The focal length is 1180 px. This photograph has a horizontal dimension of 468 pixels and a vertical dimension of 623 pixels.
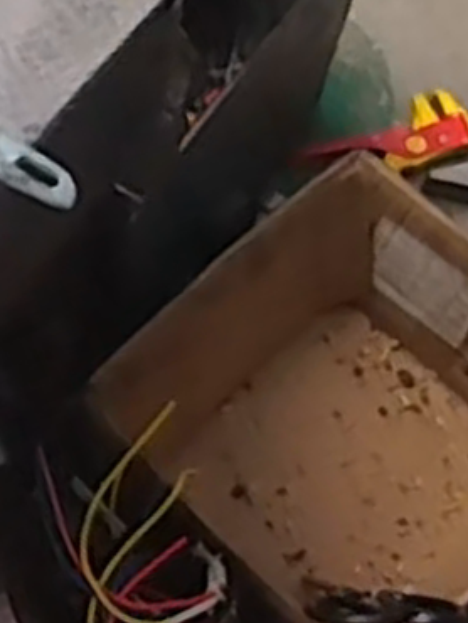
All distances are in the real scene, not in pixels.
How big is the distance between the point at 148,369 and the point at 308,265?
7.27 inches

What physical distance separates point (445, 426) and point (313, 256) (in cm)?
18.8

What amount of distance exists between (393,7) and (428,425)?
1.401 feet

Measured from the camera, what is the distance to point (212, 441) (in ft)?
3.160

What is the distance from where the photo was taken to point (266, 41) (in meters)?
0.847

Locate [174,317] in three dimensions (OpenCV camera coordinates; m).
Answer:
(-0.044, 0.005, 0.859)

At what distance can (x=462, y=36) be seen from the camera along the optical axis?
3.923 ft

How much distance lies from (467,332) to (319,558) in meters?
0.217

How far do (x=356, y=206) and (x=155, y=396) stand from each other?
22.7cm

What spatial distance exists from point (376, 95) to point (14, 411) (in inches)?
19.01

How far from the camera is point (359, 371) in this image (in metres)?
1.016

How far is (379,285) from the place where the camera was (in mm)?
1011

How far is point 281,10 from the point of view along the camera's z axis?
2.793ft

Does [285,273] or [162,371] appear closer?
[162,371]

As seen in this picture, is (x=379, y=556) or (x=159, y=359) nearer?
(x=159, y=359)

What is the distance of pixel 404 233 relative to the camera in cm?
95.5

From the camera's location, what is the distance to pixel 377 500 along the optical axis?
0.975m

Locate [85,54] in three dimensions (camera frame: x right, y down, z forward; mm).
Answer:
(-73, -125, 584)

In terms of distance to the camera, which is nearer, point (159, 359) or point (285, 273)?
point (159, 359)

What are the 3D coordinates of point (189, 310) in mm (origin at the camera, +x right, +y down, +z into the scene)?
(-33, 0, 868)

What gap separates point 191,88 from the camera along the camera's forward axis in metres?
0.803
